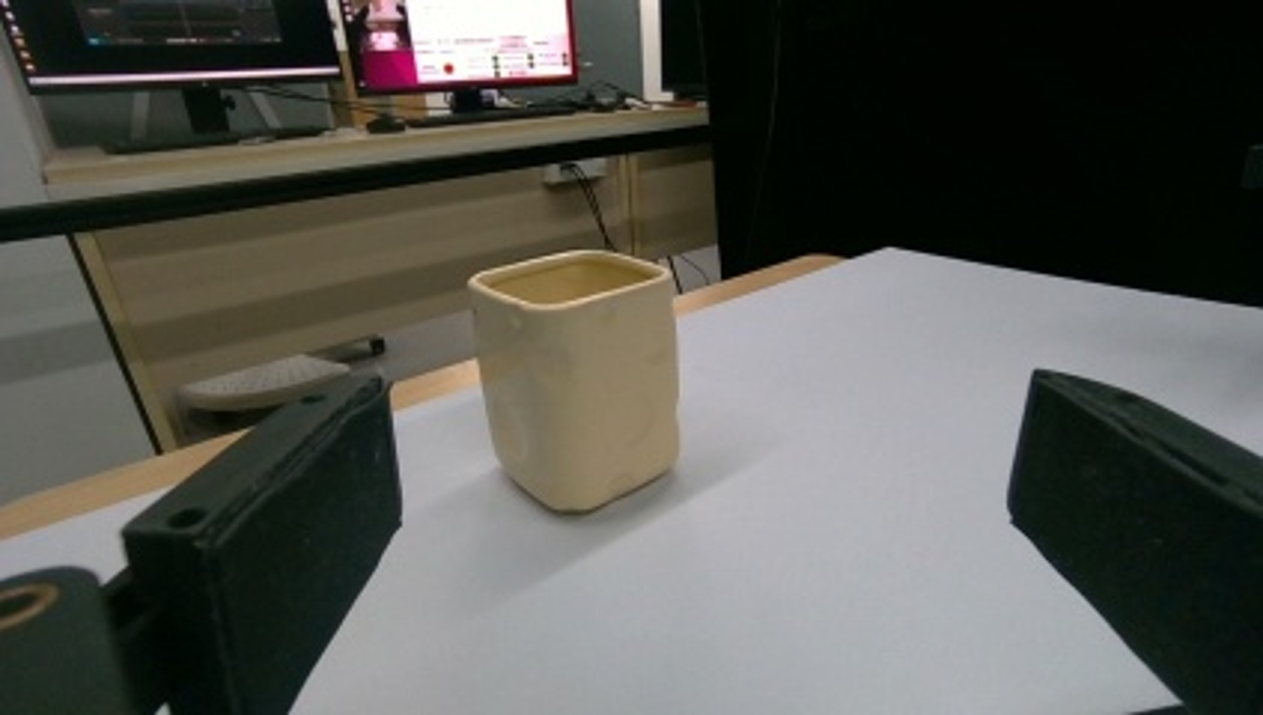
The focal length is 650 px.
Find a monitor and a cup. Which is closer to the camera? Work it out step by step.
Monitor: pixel (457, 49), depth: about 171.8 cm
Cup: pixel (576, 353), depth: about 27.3 cm
Compare the depths: 27.3 < 171.8
Closer to the camera: cup
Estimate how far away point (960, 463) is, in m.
0.333
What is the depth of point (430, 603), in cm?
26.3
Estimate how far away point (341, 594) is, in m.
0.075
